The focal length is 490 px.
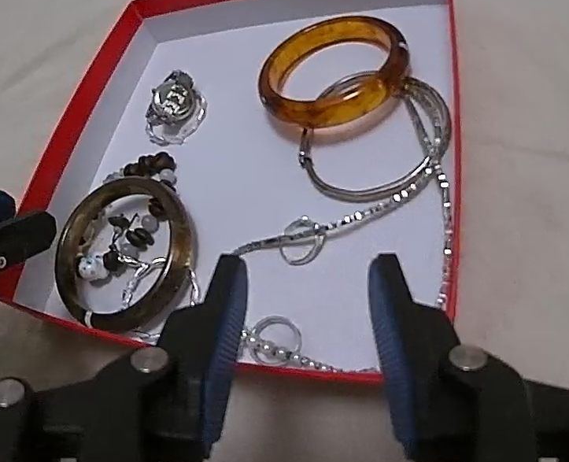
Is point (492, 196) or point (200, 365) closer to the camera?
point (200, 365)

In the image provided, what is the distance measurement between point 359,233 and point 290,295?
0.037 m

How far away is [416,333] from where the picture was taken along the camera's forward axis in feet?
0.306

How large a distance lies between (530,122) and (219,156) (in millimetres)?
149

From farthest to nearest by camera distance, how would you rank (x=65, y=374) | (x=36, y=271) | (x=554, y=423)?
(x=36, y=271)
(x=65, y=374)
(x=554, y=423)

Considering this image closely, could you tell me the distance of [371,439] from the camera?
0.513ft

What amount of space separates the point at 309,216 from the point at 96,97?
152 mm

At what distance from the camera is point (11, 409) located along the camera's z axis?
0.229ft

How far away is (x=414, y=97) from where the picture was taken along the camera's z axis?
0.212 m

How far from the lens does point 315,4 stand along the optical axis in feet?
0.816

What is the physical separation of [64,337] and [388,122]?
187mm

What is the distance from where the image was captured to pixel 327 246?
0.648 feet

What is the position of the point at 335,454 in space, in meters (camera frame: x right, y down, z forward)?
(0.017, 0.080, 0.158)

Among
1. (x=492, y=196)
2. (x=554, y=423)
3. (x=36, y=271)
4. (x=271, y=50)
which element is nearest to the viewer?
(x=554, y=423)

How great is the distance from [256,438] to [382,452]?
4.6cm

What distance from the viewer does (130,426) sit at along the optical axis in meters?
0.069

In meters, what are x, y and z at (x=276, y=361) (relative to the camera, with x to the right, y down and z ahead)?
(-0.003, 0.051, 0.183)

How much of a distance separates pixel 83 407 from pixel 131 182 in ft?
0.564

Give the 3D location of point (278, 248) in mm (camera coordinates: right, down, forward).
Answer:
(-2, 7, 205)

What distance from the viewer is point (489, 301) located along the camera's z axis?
0.536 feet

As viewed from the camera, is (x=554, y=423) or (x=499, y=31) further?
(x=499, y=31)

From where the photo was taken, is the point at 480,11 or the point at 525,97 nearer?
the point at 525,97

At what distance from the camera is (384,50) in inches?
8.98
